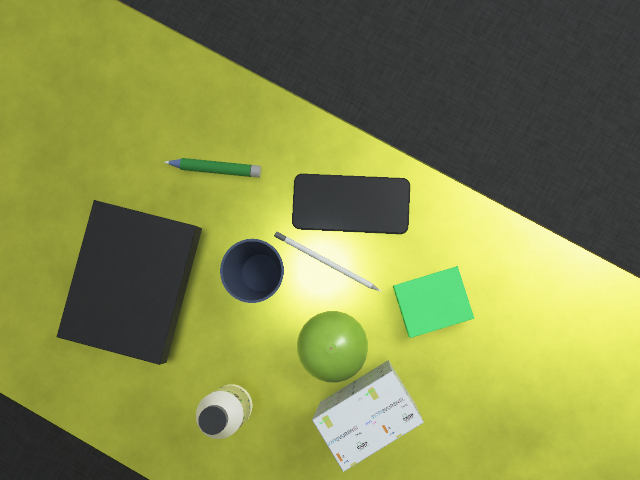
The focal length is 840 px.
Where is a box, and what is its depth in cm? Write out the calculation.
Location: (366, 416)
Edges: (325, 440), (406, 391)
Span in pixels = √((406 − 325)² + (440 − 391)²) = 95 px
Actual span ≈ 9.7 cm
Depth = focal length × actual span / span in pixels = 840 × 9.7 / 95 = 85.8 cm
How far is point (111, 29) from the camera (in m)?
1.066
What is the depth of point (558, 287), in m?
1.013
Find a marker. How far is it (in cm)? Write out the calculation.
Location: (216, 167)
Edges: (165, 162), (260, 171)
Span in pixels = √((260 − 165)² + (171 − 162)²) = 95 px
Actual span ≈ 11.8 cm
Depth = focal length × actual span / span in pixels = 840 × 11.8 / 95 = 104.3 cm
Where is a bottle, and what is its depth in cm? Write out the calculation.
Location: (223, 411)
Edges: (208, 395), (239, 426)
Span in pixels = √((239 − 208)² + (426 − 395)²) = 44 px
Actual span ≈ 4.8 cm
Depth = focal length × actual span / span in pixels = 840 × 4.8 / 44 = 91.6 cm
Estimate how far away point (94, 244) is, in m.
1.011
